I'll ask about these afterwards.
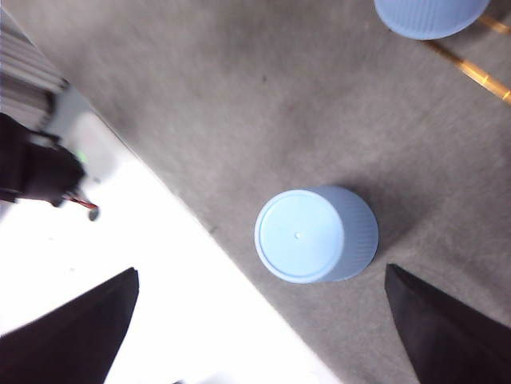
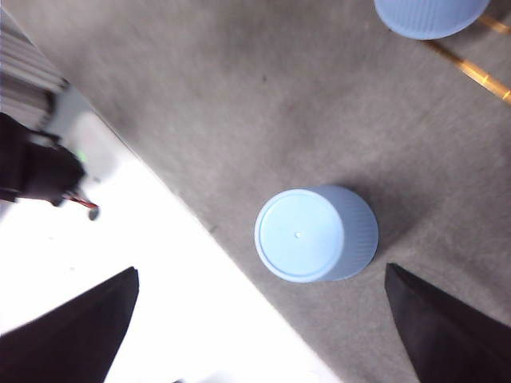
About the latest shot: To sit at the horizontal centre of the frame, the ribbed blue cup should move left.
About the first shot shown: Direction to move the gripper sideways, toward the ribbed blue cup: right.
